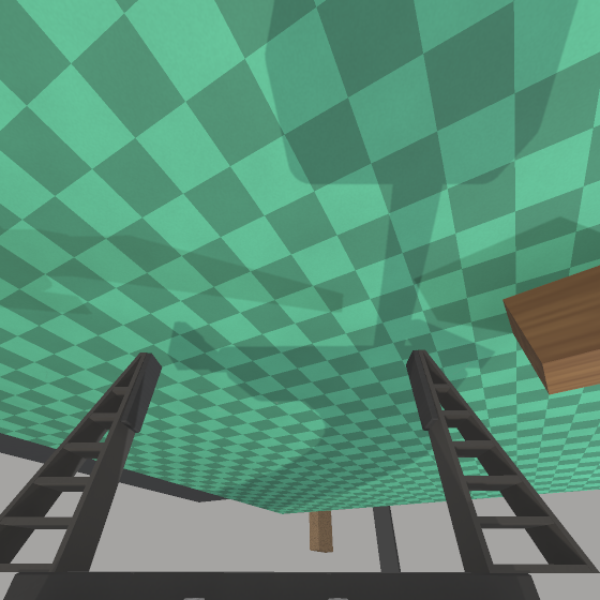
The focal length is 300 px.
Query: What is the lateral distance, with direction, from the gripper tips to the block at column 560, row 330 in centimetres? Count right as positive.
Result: 10.9
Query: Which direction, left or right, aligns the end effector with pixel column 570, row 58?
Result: right
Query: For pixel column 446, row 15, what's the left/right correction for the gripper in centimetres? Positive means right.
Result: 4.1
